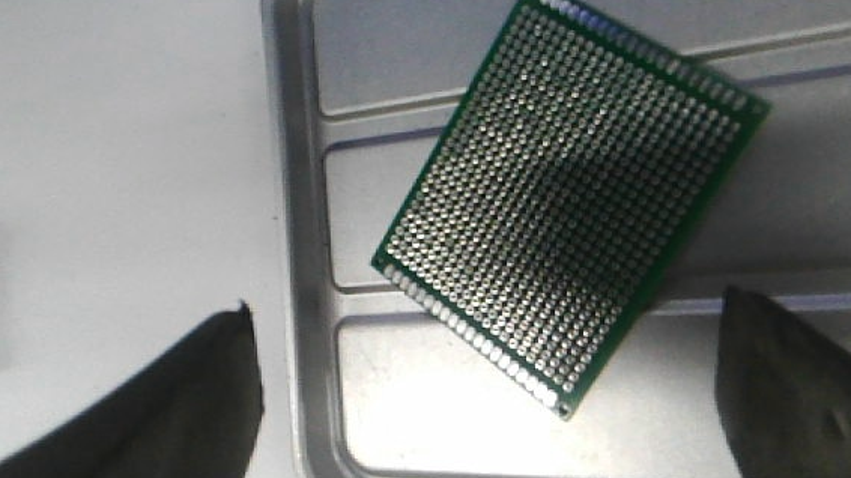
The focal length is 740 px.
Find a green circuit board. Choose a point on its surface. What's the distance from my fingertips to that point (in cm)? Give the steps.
Where the fingertips would meet: at (492, 357), depth ~ 11.7 cm
Green circuit board: at (590, 142), depth ~ 16.6 cm
Forward = object depth - fingertip depth = 16.6 - 11.7 = 4.9 cm
Right of the fingertips ~ 2.3 cm
Down from the fingertips ~ -3.5 cm
Total distance = sqrt(forward**2 + right**2 + down**2) = sqrt(4.9**2 + 2.3**2 + (-3.5)**2) = 6.4 cm
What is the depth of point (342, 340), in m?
0.190
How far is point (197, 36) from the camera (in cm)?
21.7
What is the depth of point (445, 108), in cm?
18.2
